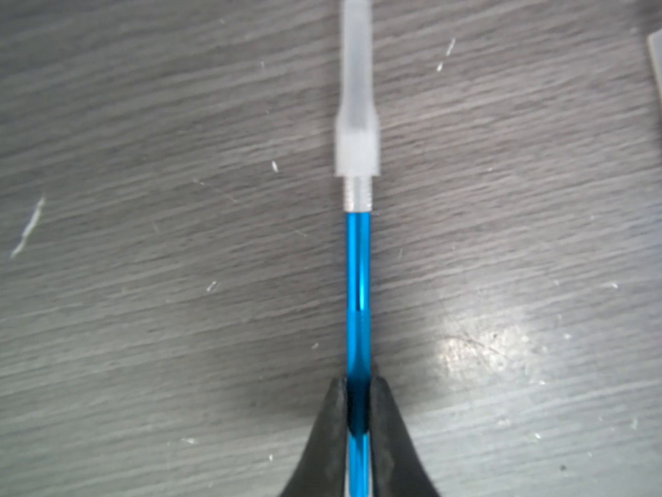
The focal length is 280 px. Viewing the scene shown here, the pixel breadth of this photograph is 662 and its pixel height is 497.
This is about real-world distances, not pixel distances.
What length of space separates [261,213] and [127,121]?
1.77 inches

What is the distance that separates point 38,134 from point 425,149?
11.3cm

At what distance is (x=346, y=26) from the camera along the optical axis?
7.4 cm

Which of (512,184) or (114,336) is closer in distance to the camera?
(512,184)

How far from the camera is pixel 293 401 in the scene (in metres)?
0.097

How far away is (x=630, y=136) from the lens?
0.233ft

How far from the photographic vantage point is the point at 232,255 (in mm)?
89

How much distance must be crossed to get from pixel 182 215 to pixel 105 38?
4.9 centimetres

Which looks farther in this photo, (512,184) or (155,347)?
(155,347)

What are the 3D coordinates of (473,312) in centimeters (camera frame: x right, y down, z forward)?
(4.5, 1.9, 8.5)

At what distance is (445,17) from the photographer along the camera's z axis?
0.071 metres

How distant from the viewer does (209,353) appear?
0.096m

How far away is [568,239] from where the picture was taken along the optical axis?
0.078 metres

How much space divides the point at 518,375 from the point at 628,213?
0.057 m

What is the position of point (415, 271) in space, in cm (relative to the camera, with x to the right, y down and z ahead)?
(2.7, 0.7, 8.5)

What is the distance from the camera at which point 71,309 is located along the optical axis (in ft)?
0.319

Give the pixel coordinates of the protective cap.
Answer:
(356, 86)
